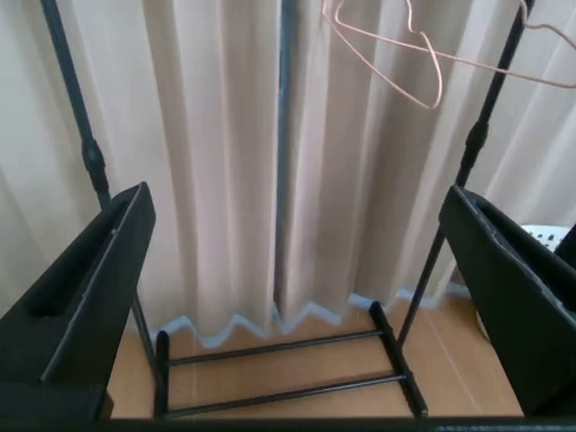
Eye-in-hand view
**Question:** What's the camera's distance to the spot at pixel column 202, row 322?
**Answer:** It's 128.6 cm away.

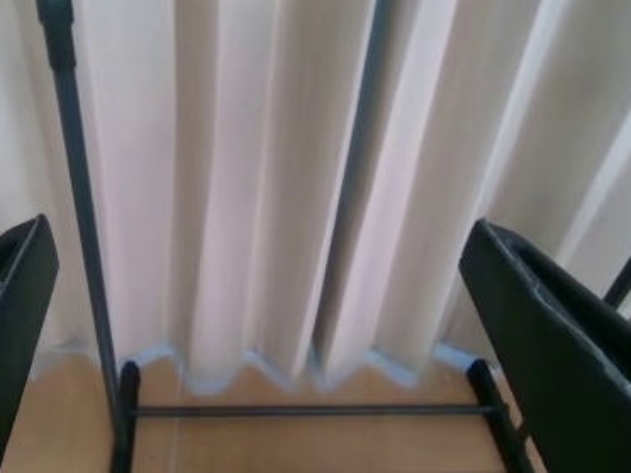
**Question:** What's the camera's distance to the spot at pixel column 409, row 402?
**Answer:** It's 121.3 cm away.

